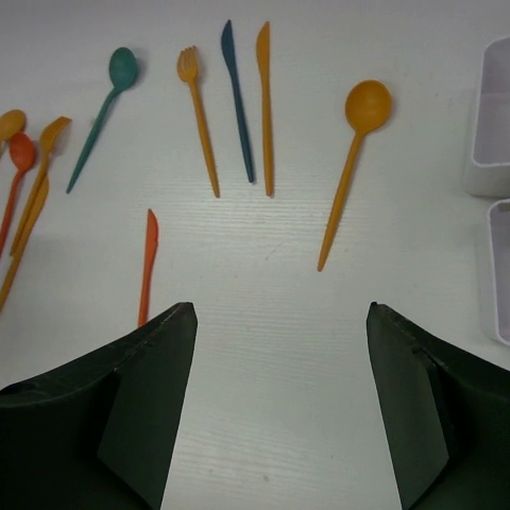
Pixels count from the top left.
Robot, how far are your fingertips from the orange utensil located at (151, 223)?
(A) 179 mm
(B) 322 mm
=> (B) 322 mm
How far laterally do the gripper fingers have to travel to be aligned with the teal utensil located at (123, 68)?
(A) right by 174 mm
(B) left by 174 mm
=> (B) left by 174 mm
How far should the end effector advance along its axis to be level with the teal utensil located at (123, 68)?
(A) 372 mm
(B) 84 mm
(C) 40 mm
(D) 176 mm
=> (A) 372 mm
